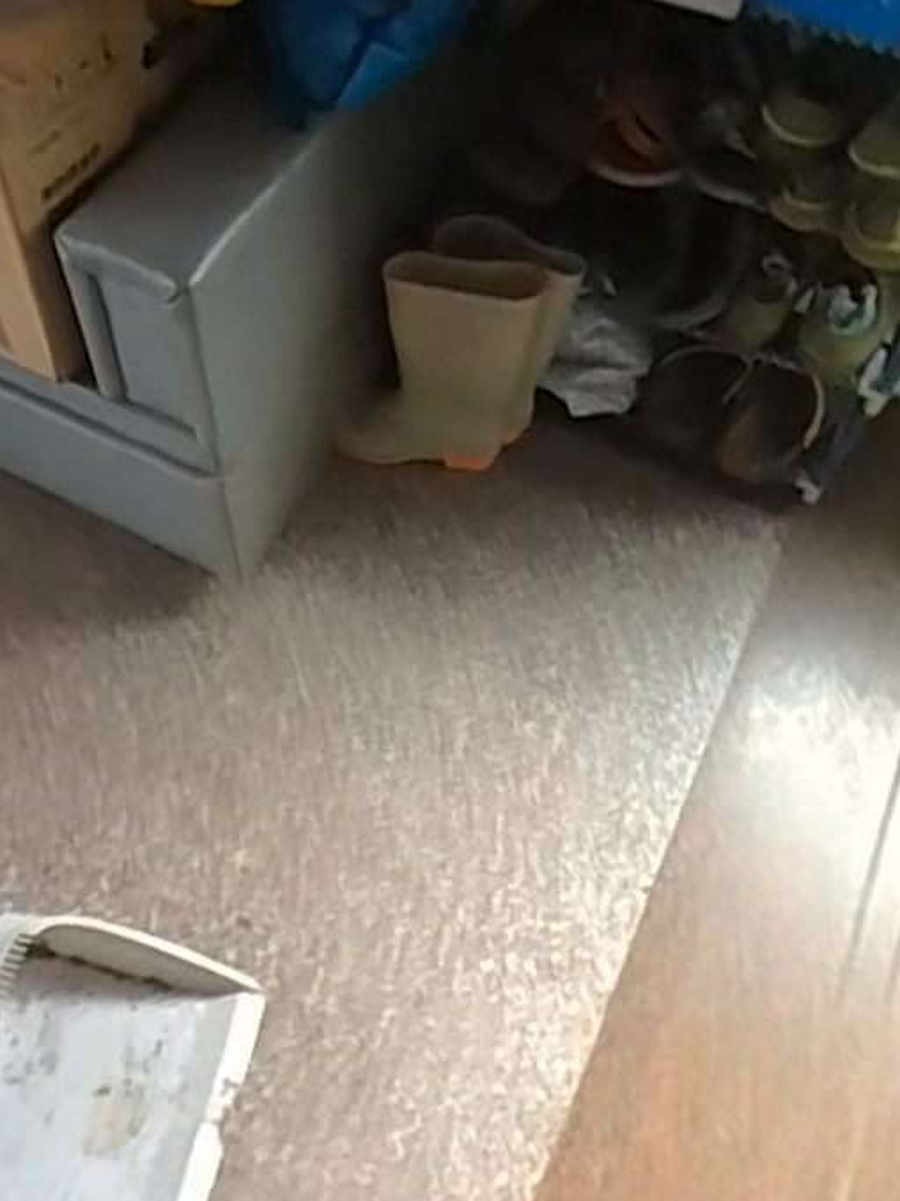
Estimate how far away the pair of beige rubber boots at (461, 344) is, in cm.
129.9
